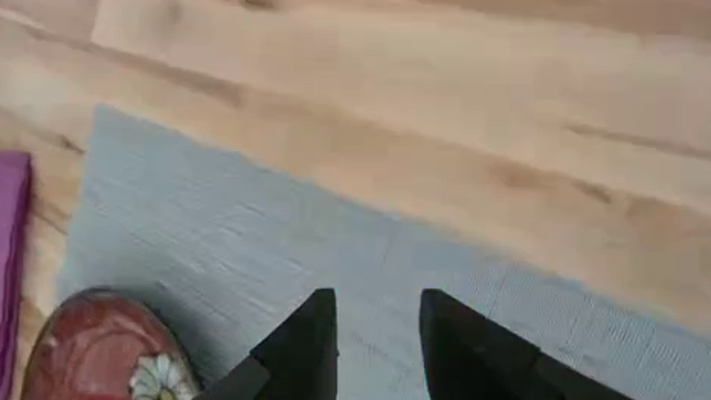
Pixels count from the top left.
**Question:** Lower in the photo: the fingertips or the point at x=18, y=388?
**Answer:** The point at x=18, y=388 is lower in the photo.

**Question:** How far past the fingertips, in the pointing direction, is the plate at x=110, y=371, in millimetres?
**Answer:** Close to 179 mm.

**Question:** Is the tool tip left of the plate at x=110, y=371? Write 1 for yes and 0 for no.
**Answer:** 0

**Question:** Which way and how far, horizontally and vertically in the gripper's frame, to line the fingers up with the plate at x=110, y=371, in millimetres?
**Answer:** Move the gripper 163 mm to the left and 149 mm down.

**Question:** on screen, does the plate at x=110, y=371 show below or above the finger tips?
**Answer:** In the photo, the plate at x=110, y=371 is below the finger tips.

